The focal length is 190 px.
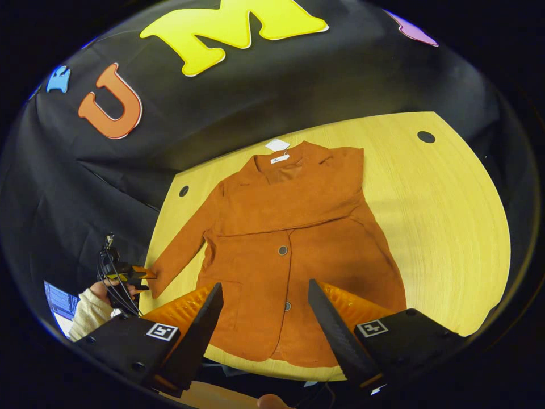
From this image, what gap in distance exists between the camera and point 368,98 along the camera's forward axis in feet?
1.283

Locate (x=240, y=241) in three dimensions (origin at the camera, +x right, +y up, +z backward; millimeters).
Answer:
(-74, -96, -410)

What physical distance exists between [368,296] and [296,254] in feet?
0.550

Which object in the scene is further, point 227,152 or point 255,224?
point 227,152

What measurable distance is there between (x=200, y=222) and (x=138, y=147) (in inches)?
16.04

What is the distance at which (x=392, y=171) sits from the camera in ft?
1.142

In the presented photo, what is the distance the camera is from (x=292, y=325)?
0.262 m

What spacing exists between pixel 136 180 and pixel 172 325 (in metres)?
0.889

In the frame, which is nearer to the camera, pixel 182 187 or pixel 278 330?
pixel 278 330

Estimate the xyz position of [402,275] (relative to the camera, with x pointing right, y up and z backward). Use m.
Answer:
(0.227, -0.137, -0.234)

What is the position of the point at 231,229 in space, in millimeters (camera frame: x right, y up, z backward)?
(-99, -70, -432)

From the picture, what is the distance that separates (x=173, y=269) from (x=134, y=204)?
52.9cm

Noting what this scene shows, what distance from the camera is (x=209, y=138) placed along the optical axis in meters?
0.547

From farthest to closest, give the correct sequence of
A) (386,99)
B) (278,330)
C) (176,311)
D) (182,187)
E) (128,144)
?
(182,187), (128,144), (386,99), (278,330), (176,311)

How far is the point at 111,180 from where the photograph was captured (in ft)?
1.957

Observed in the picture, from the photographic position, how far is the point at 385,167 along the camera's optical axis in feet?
1.182

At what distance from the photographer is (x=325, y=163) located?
42.4cm

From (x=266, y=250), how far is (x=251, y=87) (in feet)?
1.444

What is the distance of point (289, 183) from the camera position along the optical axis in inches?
17.20

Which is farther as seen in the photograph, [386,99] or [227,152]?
[227,152]

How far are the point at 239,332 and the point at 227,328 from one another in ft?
0.100

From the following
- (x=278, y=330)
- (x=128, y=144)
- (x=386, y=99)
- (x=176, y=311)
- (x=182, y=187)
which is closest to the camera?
(x=176, y=311)

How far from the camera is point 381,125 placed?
0.433 m
